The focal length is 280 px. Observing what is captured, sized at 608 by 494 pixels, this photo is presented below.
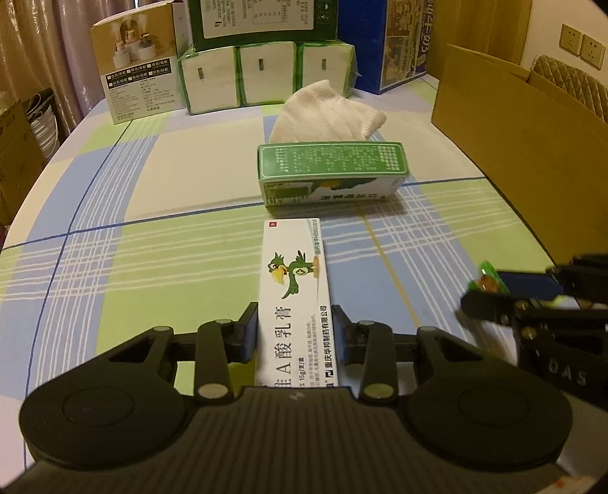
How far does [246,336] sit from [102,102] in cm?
64.6

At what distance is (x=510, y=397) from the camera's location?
4.6cm

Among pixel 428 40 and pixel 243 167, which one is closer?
pixel 243 167

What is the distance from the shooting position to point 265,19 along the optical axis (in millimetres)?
290

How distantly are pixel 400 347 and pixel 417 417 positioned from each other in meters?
0.044

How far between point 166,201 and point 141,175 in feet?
0.225

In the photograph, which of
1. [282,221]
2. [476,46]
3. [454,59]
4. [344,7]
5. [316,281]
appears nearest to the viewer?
[316,281]

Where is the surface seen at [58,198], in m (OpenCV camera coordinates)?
(-0.294, -0.053, 0.256)

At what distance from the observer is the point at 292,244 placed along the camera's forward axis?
0.173m

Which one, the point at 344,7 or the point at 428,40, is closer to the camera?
the point at 344,7

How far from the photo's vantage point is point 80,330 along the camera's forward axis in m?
0.158

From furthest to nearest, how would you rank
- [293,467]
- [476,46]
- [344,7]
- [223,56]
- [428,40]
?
[476,46] > [428,40] > [344,7] > [223,56] > [293,467]

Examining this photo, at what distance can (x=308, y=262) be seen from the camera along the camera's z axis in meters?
0.163

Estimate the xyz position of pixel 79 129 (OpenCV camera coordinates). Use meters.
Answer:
(-0.401, -0.206, 0.380)

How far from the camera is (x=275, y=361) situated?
0.123 metres

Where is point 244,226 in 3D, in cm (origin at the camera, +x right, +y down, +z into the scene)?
(-4.3, -1.2, 22.7)

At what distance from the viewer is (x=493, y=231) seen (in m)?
0.224

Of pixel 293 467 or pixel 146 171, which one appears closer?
pixel 293 467

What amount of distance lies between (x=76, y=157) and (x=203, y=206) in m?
0.272

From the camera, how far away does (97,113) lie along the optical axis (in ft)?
1.379

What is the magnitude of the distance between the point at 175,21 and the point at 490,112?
1.400 feet

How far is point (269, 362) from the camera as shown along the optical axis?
12.3cm

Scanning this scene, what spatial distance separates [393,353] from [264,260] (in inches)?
3.98
